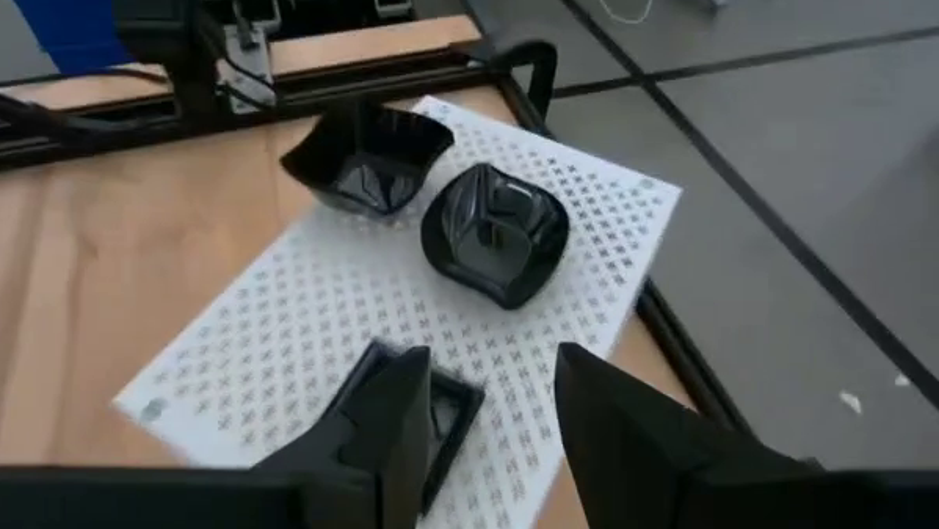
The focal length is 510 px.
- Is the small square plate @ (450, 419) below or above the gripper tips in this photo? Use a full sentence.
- The small square plate @ (450, 419) appears below the gripper tips in the photo.
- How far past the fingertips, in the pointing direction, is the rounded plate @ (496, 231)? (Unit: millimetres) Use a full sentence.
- The fingertips would draw level with the rounded plate @ (496, 231) after a forward move of 194 mm.
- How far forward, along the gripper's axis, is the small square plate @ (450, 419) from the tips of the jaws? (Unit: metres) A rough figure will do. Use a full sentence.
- Along where the gripper points, the separation between its tips and the small square plate @ (450, 419) is 0.10 m.
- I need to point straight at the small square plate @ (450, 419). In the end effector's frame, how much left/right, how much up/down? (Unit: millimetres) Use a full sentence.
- In the end effector's frame, pointing the fingers straight at the small square plate @ (450, 419) calls for a shift of 6 mm left and 90 mm down.
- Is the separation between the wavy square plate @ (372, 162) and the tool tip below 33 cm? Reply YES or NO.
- YES
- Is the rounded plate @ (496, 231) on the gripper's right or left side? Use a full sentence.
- With the gripper as reference, the rounded plate @ (496, 231) sits to the right.
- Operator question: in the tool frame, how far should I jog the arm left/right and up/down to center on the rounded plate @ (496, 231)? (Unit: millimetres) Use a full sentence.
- To line the gripper up with the rounded plate @ (496, 231) in its own frame, it should move 22 mm right and 25 mm down.
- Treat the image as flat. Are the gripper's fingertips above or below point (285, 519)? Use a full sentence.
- The gripper's fingertips appear above point (285, 519) in the image.
